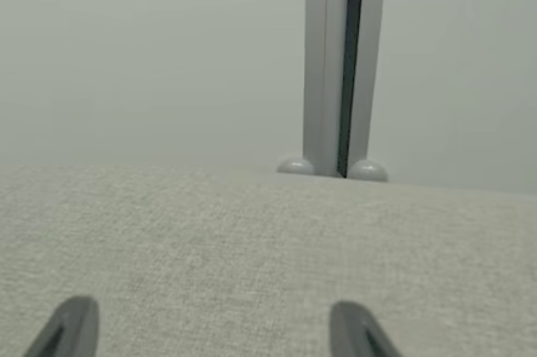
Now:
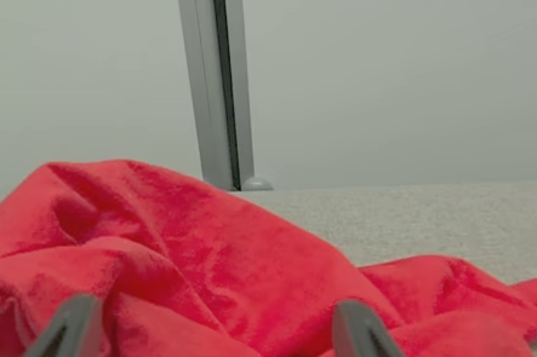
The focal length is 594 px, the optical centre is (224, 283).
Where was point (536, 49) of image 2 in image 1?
out of view
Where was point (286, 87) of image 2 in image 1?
[427, 50]
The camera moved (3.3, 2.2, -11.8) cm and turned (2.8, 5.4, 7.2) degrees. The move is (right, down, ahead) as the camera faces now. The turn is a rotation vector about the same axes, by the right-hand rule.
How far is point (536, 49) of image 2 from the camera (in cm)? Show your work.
In image 1: out of view, so can't triangulate
Depth by eye ≈ 59.2 cm
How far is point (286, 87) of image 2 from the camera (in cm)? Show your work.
In image 1: (427, 50)
Lens distortion: small
With the camera's turn undone = (427, 50) rotated by (-2.8, -5.4, -7.2) degrees = (336, 69)
Disparity in x = 336 - 286 = 50 px
Pixels from centre = 336 - 224 = 112 px
Depth = (focal length · move right - pixels from centre · move ahead) / disparity = (594 · 3.3 - 112 · (-11.8)) / 50 = (1960.2 - (-1321.6)) / 50 = 3281.8 / 50 = 65.6 cm
